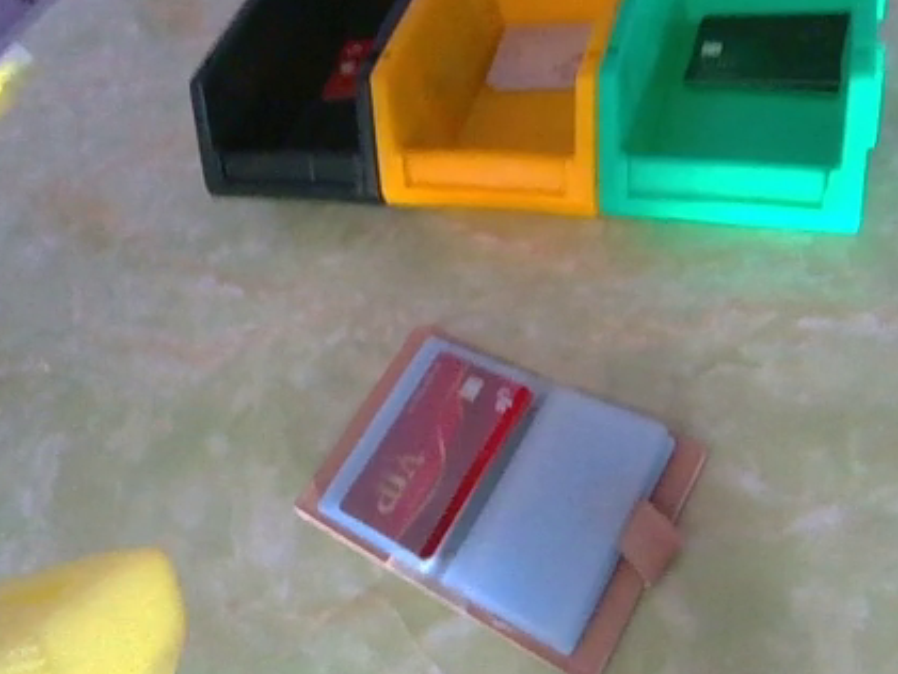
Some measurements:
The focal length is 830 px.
Left or right of the gripper: the dark card at pixel (771, 52)? Use a full sentence.
Horizontally, the dark card at pixel (771, 52) is offset from the gripper to the right.
Please estimate how far the dark card at pixel (771, 52) lies ahead of the gripper tips along its pointing axis. (Unit: cm) No need to be exact. Use a full sentence.
The along-axis distance from the fingertips to the dark card at pixel (771, 52) works out to 40 centimeters.
How far does the red credit card at pixel (427, 453) sit from the gripper fingertips (cm)? No need to be exact. Use a full sentence.
The red credit card at pixel (427, 453) lies roughly 29 centimeters from the fingertips.
